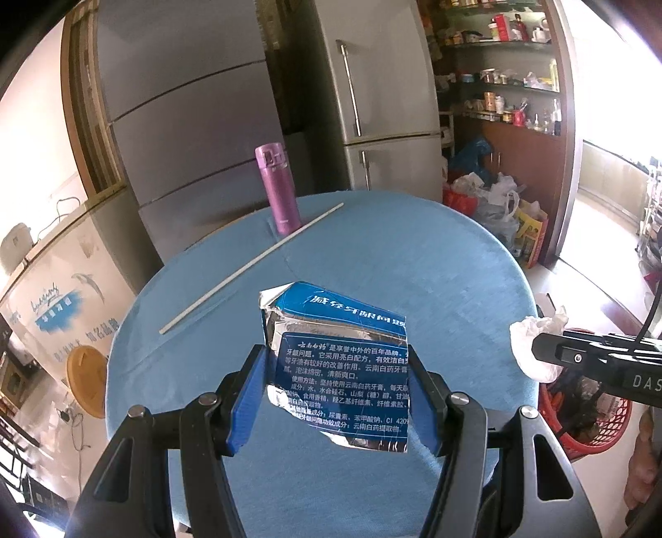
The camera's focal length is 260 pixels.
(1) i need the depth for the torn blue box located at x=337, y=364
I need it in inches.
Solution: 4.3 inches
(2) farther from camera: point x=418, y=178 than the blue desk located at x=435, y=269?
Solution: Yes
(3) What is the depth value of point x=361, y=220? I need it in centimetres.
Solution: 60.7 centimetres
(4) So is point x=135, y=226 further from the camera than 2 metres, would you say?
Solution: No
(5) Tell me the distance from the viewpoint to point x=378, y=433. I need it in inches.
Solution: 3.5 inches
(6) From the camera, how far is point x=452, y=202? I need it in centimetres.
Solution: 118.3 centimetres
